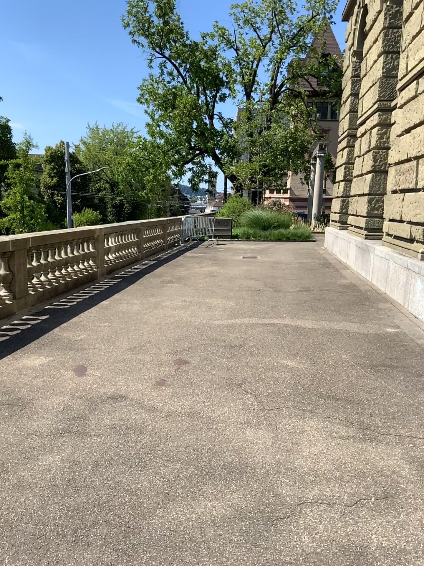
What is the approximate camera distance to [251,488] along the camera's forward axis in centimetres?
256

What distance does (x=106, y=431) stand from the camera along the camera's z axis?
3.22 metres

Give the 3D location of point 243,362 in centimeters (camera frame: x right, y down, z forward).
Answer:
(31, 84, 460)

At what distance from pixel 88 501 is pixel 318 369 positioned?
2.52m

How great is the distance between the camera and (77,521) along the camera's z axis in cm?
229

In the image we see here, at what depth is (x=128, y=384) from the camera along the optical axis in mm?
3963

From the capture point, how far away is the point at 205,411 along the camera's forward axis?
138 inches

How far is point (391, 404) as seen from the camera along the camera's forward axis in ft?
11.7

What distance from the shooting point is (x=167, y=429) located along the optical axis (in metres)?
3.23

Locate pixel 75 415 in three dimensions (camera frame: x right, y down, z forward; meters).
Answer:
(-1.02, 1.04, 3.51)

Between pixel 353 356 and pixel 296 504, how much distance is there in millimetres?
2497

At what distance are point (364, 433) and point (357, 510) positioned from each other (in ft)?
2.71

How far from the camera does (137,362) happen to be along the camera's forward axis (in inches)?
183

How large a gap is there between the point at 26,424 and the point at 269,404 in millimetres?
1782

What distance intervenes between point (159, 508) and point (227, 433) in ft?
2.83

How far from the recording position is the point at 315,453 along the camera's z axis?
2.89 meters

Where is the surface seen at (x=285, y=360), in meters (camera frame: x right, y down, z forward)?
(0.72, 0.82, 4.61)
